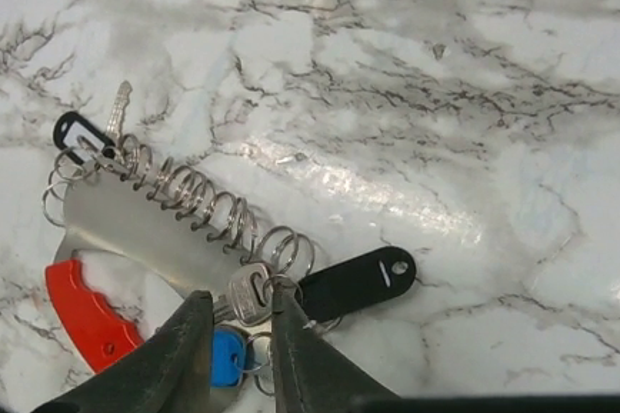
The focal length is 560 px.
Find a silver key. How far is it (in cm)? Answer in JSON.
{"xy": [246, 303], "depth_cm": 23.3}
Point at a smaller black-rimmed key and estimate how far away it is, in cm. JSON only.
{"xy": [369, 279], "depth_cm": 21.4}
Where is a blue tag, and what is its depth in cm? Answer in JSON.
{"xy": [229, 353], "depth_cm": 22.9}
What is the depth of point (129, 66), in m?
0.294
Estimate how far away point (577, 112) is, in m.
0.198
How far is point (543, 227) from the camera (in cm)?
19.8
